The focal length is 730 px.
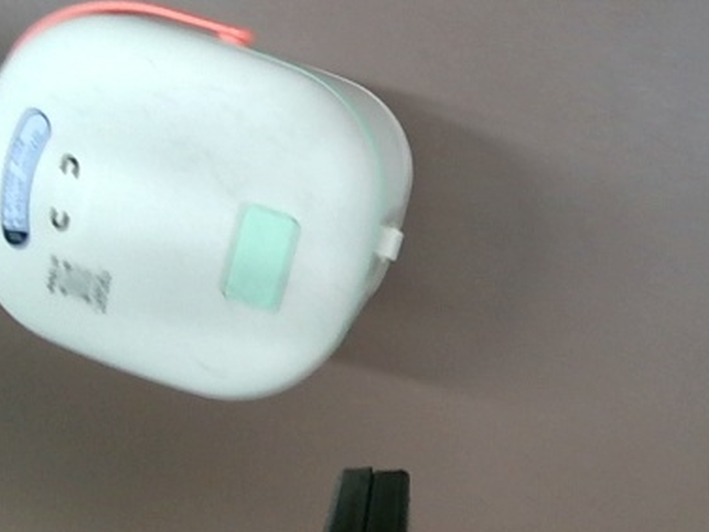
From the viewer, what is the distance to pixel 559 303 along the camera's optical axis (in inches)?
18.73

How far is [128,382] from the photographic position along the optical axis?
0.56 m

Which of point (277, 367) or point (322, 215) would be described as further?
point (277, 367)

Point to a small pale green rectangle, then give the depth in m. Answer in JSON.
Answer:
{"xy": [264, 252], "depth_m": 0.319}

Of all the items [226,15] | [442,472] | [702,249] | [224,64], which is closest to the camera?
[224,64]

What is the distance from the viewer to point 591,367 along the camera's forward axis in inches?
18.87

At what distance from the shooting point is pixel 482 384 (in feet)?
1.64

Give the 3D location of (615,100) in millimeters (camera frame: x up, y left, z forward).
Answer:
(104, -165, 440)

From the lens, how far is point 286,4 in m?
0.48

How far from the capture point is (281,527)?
56.0 centimetres

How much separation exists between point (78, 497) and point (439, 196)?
0.37 metres

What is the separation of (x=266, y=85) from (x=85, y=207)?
0.10 meters

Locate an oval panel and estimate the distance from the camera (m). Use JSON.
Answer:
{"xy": [29, 151], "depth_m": 0.333}

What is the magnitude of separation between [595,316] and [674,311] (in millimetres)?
51

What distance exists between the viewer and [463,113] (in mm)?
465

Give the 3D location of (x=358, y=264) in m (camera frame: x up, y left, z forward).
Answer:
(0.001, -0.002, 0.335)

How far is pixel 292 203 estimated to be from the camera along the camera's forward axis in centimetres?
31.3

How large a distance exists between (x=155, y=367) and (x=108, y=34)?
0.493 feet

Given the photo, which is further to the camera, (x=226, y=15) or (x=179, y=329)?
(x=226, y=15)
